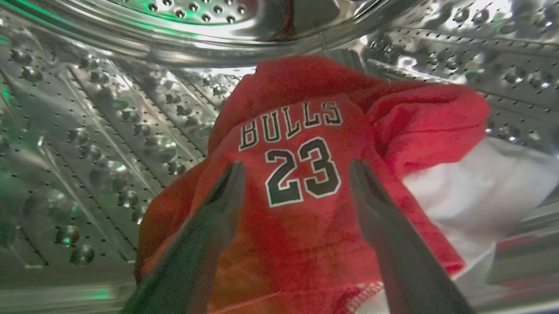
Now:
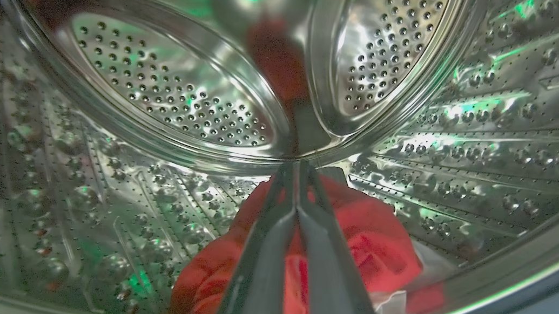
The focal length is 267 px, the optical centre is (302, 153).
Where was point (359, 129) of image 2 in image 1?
out of view
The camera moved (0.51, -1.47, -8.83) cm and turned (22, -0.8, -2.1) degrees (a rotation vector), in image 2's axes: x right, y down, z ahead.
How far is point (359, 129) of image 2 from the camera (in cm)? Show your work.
Same point in image 1: out of view, so can't triangulate
Estimated depth ≈ 39.5 cm
